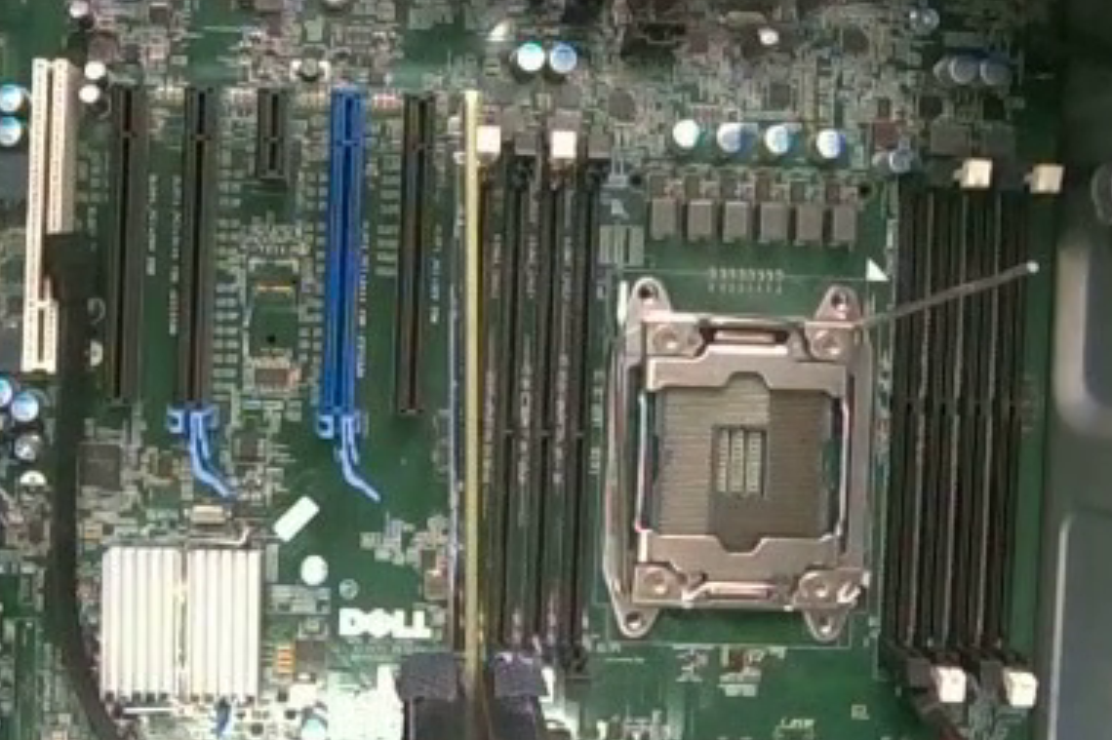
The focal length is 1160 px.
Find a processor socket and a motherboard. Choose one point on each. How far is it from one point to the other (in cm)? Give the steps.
Processor socket: pixel (735, 481), depth ≈ 33.1 cm
Motherboard: pixel (501, 247), depth ≈ 32.9 cm
Difference across the image ≈ 9.5 cm
Depth difference = 33.1 - 32.9 = 0.2 cm
Distance = sqrt(difference across the image^2 + depth difference^2) = sqrt(9.5^2 + 0.2^2) = 9.5 cm
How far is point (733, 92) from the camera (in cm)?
33.2
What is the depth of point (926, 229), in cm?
33.1
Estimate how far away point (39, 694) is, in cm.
33.0
